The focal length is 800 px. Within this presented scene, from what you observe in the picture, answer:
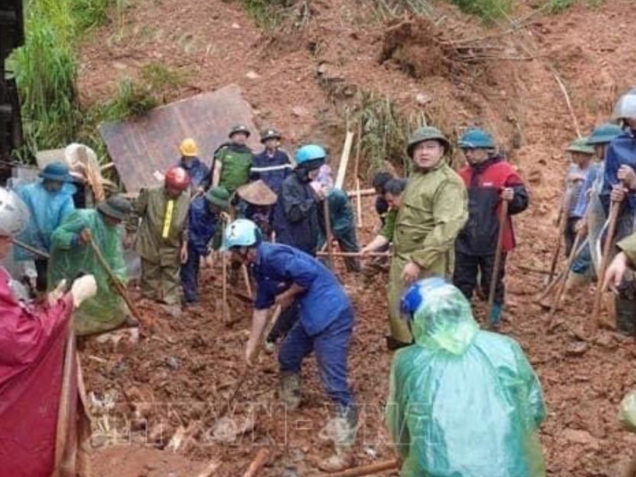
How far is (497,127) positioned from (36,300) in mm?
8312

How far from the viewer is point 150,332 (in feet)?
24.5

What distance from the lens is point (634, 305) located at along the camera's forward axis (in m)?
6.39

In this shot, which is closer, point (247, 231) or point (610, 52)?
point (247, 231)

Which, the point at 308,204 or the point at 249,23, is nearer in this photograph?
the point at 308,204

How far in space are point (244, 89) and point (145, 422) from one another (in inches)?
318

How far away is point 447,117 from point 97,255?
22.0ft

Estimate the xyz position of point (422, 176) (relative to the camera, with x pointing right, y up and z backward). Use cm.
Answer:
(80, 48, -620)

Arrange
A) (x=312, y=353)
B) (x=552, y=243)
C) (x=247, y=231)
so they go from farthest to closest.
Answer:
(x=552, y=243)
(x=312, y=353)
(x=247, y=231)

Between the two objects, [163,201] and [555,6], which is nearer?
[163,201]

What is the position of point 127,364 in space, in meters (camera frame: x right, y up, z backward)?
(-1.61, -1.06, -6.66)

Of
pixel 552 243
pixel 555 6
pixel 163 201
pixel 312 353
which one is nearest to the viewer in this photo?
pixel 312 353

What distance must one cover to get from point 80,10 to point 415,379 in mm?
12336

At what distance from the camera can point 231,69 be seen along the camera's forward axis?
13275 millimetres

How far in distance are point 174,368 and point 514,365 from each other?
386 cm

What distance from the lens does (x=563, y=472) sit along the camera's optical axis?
16.7 feet

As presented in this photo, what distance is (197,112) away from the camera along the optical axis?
39.0 ft

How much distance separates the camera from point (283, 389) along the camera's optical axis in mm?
5818

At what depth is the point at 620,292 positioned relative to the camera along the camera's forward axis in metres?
6.32

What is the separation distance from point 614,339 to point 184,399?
3.59 m

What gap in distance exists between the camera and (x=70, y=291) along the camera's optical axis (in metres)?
3.79

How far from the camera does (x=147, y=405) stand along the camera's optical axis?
19.2ft

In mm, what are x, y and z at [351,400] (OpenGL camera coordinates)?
(223, -1087, -5378)
